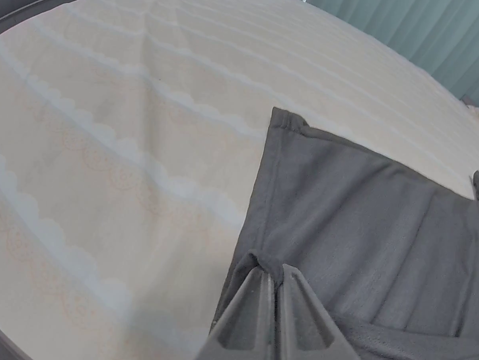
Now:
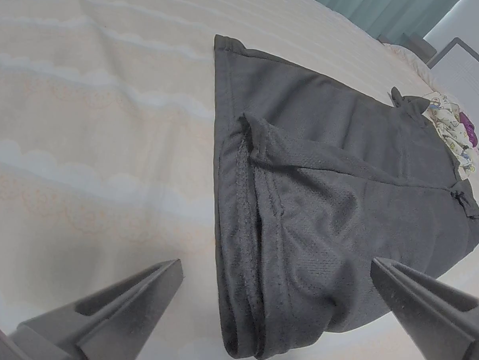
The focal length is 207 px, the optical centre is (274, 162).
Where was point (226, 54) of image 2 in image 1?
[281, 134]
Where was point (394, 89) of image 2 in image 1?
[476, 173]
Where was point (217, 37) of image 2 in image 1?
[275, 111]
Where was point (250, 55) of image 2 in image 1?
[310, 135]
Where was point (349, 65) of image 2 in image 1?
[429, 141]
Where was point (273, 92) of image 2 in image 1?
[326, 192]
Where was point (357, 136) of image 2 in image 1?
[420, 256]
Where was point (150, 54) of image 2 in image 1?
[195, 123]
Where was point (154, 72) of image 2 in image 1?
[191, 150]
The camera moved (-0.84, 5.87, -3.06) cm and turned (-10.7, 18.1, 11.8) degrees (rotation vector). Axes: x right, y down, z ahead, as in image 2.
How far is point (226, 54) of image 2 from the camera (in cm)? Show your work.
Match in image 1: (281, 134)
Lens distortion: too large to triangulate
Estimated depth ≈ 19.8 cm
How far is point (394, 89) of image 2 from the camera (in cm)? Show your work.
Match in image 1: (476, 173)
Lens distortion: too large to triangulate
Estimated depth ≈ 44.1 cm
